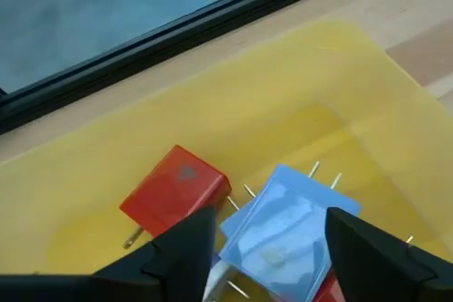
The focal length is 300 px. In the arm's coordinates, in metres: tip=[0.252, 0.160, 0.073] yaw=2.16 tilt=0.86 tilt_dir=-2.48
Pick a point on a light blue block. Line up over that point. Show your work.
Light blue block: pixel (278, 232)
Spot straight below the gripper: (269, 239)
Offset right in the image ≈ 0.004 m
Offset up in the image ≈ 0.004 m
Image right, in the arm's axes = (cos(yaw), sin(yaw)) = (cos(2.16), sin(2.16)) = (-0.556, 0.831)
Image up, in the arm's axes = (-sin(yaw), cos(yaw)) = (-0.831, -0.556)
Move = offset right × image right + offset up × image up = 0.004 × (-0.556, 0.831) + 0.004 × (-0.831, -0.556) = (-0.006, 0.001) m
Goal = tip + move = (0.252, 0.160) + (-0.006, 0.001) = (0.246, 0.161) m
Distance to move = √((-0.006)² + 0.001²) = 0.006 m
Already lined up (within 0.02 m)? 0.006 < 0.02, so yes
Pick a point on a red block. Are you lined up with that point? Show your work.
Red block: pixel (175, 190)
Spot straight below the gripper: (269, 239)
Offset right in the image ≈ -0.056 m
Offset up in the image ≈ 0.040 m
Image right, in the arm's axes = (cos(yaw), sin(yaw)) = (cos(2.16), sin(2.16)) = (-0.556, 0.831)
Image up, in the arm's axes = (-sin(yaw), cos(yaw)) = (-0.831, -0.556)
Move = offset right × image right + offset up × image up = -0.056 × (-0.556, 0.831) + 0.040 × (-0.831, -0.556) = (-0.002, -0.069) m
Goal = tip + move = (0.252, 0.160) + (-0.002, -0.069) = (0.250, 0.091) m
Distance to move = √((-0.002)² + (-0.069)²) = 0.069 m
Lined up (within 0.02 m)? 0.069 ≥ 0.02, so no
